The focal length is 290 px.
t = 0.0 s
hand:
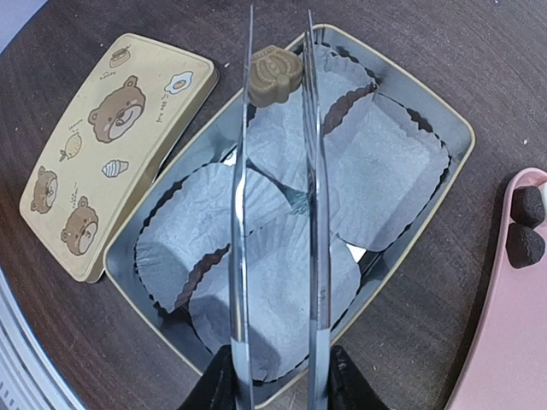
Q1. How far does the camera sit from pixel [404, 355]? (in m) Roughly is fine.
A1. about 0.16 meters

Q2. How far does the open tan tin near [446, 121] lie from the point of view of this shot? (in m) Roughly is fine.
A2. about 0.14 meters

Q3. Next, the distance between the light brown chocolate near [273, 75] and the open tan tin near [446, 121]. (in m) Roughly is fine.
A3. about 0.10 meters

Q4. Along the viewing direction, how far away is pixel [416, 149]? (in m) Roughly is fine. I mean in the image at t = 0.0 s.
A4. about 0.17 meters

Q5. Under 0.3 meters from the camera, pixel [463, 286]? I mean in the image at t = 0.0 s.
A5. yes

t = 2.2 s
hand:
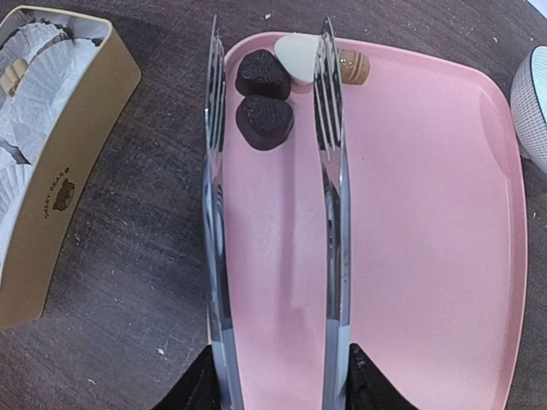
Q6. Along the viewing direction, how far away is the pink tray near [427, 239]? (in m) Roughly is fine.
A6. about 0.16 meters

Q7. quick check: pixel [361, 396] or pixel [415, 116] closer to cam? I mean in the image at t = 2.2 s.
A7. pixel [361, 396]

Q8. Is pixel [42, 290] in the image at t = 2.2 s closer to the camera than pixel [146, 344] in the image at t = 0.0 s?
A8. yes

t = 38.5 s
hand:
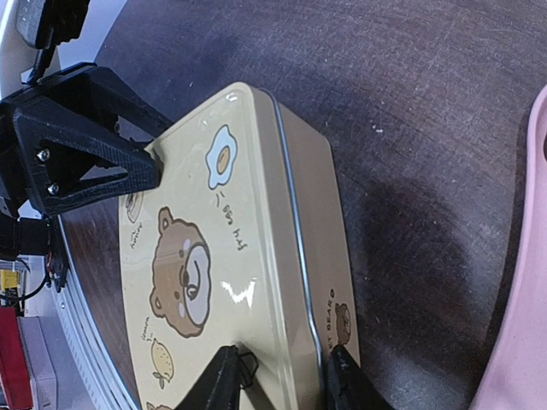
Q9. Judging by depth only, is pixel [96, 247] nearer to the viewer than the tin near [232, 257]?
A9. no

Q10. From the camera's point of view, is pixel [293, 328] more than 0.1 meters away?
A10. no

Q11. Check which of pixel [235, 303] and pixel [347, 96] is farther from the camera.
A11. pixel [347, 96]

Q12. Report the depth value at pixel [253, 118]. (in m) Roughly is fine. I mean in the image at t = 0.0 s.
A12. about 0.18 meters

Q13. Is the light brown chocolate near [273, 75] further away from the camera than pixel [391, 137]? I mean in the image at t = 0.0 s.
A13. no

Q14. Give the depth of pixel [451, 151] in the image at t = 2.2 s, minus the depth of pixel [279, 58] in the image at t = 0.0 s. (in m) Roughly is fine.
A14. 0.06 meters

